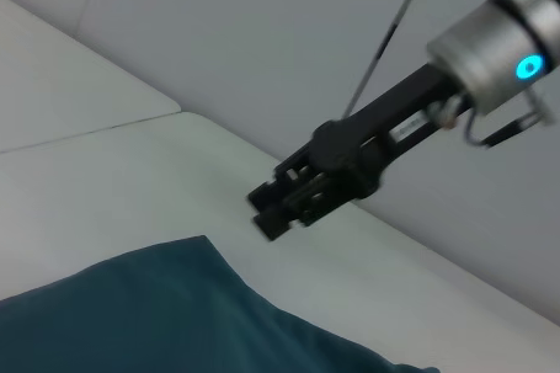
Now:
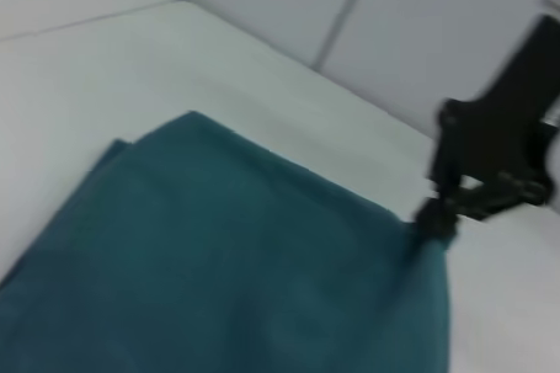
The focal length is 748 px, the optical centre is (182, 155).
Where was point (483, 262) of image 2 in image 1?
[477, 371]
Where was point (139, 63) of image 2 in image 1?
[142, 171]
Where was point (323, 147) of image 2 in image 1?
[319, 253]
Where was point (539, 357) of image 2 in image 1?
out of view
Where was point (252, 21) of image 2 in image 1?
[251, 131]
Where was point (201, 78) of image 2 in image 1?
[201, 185]
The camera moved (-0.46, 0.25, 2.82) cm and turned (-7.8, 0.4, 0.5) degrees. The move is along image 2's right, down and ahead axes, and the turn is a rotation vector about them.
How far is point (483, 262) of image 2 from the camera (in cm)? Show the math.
Match in image 1: (477, 371)
Lens distortion: small
Without the rotation = (477, 371) rotated by (7.8, -0.4, -0.5) degrees = (464, 261)
Disparity in x = 464 − 483 = -19 px
Pixels from centre = 464 − 182 = 282 px
Depth = (focal length × move right − pixels from centre × move ahead) / disparity = (748 × (-0.46) − 282 × 2.82) / (-19) = (-344.08 − 795.24) / (-19) = -1139.32 / (-19) = 60.0 cm
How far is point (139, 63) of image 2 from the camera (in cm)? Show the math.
Match in image 1: (142, 171)
Lens distortion: small
Without the rotation = (142, 171) rotated by (7.8, -0.4, -0.5) degrees = (136, 69)
Disparity in y = 69 − 63 = 6 px, too small to triangulate
Depth by eye ≈ 67.2 cm
